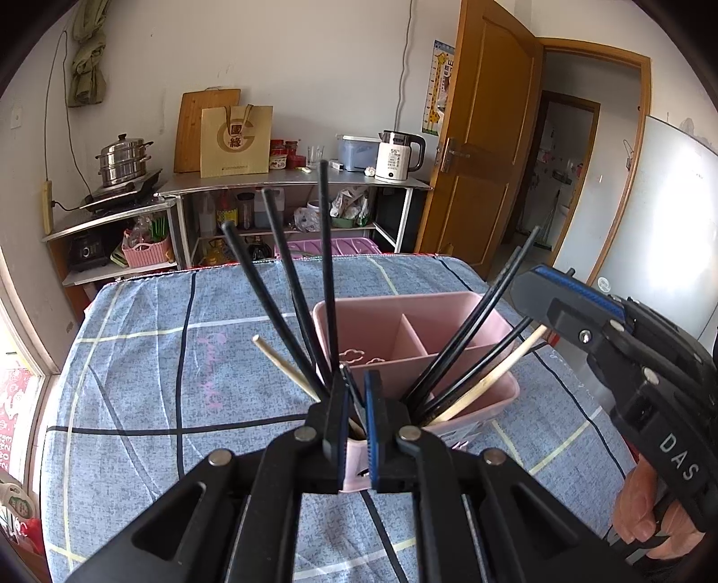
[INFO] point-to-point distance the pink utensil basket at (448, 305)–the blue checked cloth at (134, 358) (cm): 37.2
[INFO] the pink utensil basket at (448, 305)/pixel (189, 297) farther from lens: pixel (189, 297)
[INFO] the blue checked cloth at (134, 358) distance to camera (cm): 26.7
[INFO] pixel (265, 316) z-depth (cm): 36.6
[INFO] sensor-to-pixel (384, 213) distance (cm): 148.4
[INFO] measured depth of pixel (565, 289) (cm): 8.6
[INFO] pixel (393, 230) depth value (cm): 140.7
